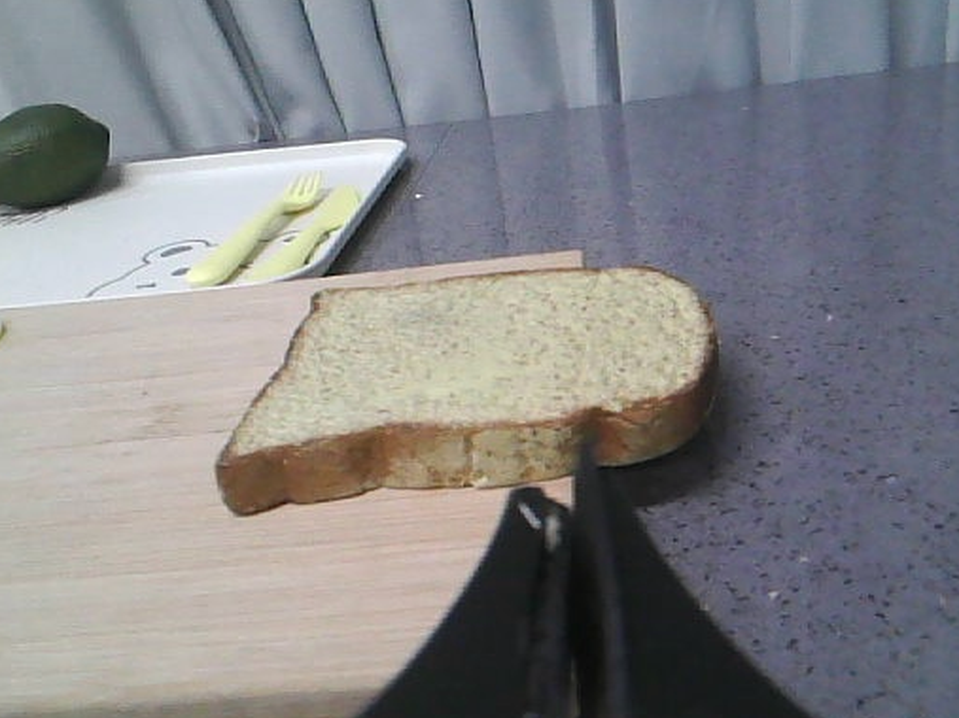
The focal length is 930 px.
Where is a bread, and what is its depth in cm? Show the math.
Location: (483, 375)
Edges: (250, 406), (716, 354)
Size in the image = sqrt((716 - 250)**2 + (406 - 354)**2) = 469 px
Actual size ~ 13.9 cm
Distance from the camera = focal length * actual size / size in the image = 930 * 13.9 / 469 = 27.6 cm
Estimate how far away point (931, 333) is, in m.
0.34
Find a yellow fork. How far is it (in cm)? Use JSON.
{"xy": [256, 229], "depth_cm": 51.6}
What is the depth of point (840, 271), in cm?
39.6
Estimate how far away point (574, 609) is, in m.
0.10
